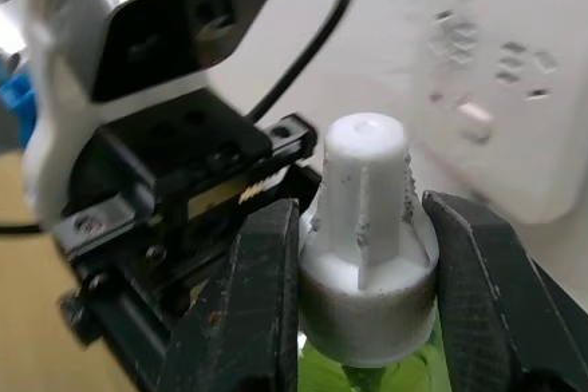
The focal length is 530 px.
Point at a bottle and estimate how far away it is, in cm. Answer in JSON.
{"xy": [366, 319], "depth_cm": 8.7}
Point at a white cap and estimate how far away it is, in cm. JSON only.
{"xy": [369, 252], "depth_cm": 8.6}
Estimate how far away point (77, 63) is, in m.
0.13
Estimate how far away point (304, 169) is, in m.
0.18
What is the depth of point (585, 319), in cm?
6.5
